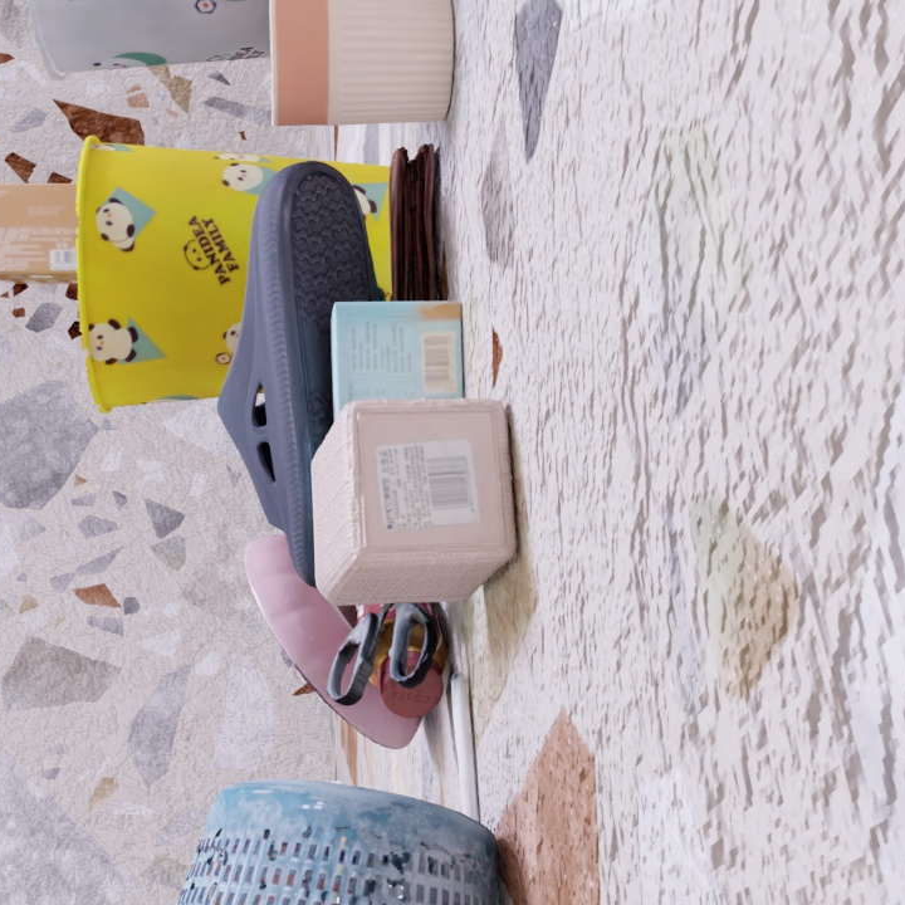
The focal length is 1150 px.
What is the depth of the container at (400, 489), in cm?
57.4
